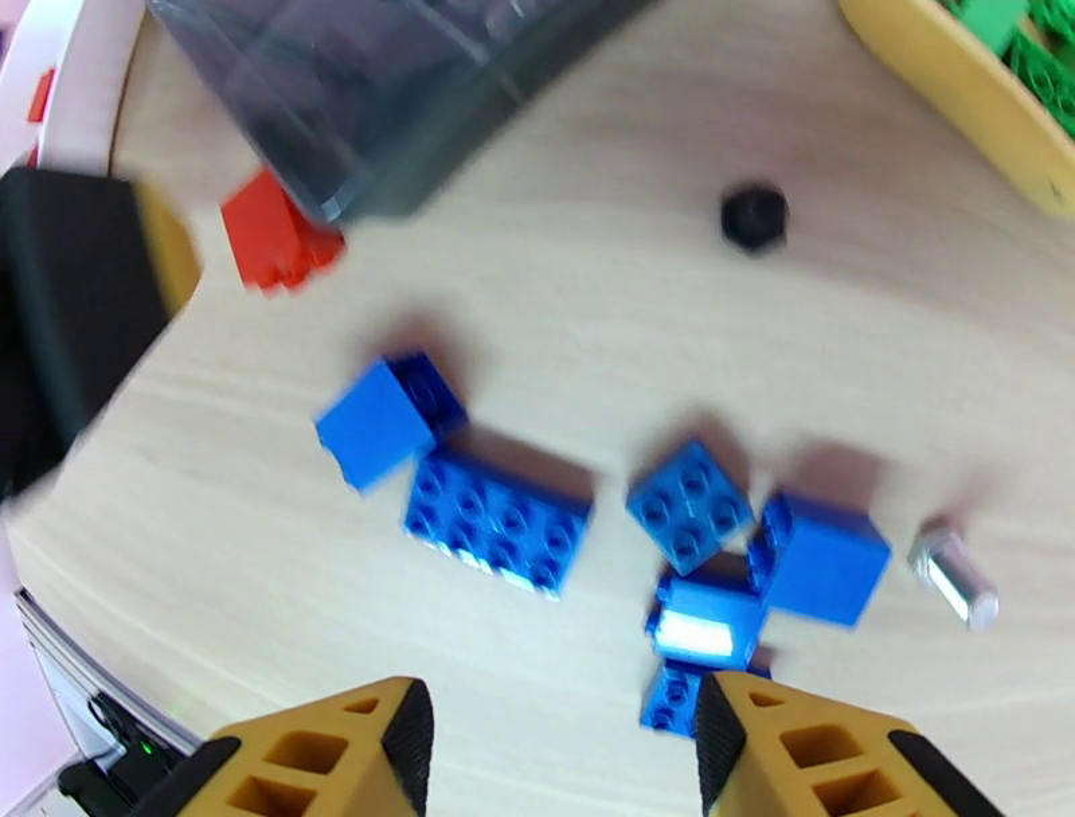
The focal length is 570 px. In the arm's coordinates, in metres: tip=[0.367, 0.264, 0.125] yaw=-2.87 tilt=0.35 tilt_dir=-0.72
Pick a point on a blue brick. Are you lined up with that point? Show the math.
Blue brick: pixel (688, 505)
Spot straight below the gripper: (626, 502)
Offset right in the image ≈ 0.022 m
Offset up in the image ≈ 0.006 m
Image right, in the arm's axes = (cos(yaw), sin(yaw)) = (cos(-2.87), sin(-2.87)) = (-0.963, -0.268)
Image up, in the arm's axes = (-sin(yaw), cos(yaw)) = (0.268, -0.963)
Move = offset right × image right + offset up × image up = 0.022 × (-0.963, -0.268) + 0.006 × (0.268, -0.963) = (-0.020, -0.012) m
Target = tip + move = (0.367, 0.264) + (-0.020, -0.012) = (0.347, 0.252) m
Length of the move = √((-0.020)² + (-0.012)²) = 0.023 m
Lined up (within 0.02 m)? 0.023 ≥ 0.02, so no
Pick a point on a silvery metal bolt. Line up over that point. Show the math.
Silvery metal bolt: pixel (938, 559)
Spot straight below the gripper: (626, 502)
Offset right in the image ≈ 0.120 m
Offset up in the image ≈ -0.016 m
Image right, in the arm's axes = (cos(yaw), sin(yaw)) = (cos(-2.87), sin(-2.87)) = (-0.963, -0.268)
Image up, in the arm's axes = (-sin(yaw), cos(yaw)) = (0.268, -0.963)
Move = offset right × image right + offset up × image up = 0.120 × (-0.963, -0.268) + (-0.016) × (0.268, -0.963) = (-0.120, -0.017) m
Target = tip + move = (0.367, 0.264) + (-0.120, -0.017) = (0.247, 0.247) m
Length of the move = √((-0.120)² + (-0.017)²) = 0.121 m
Already lined up (within 0.02 m)? 0.121 ≥ 0.02, so no
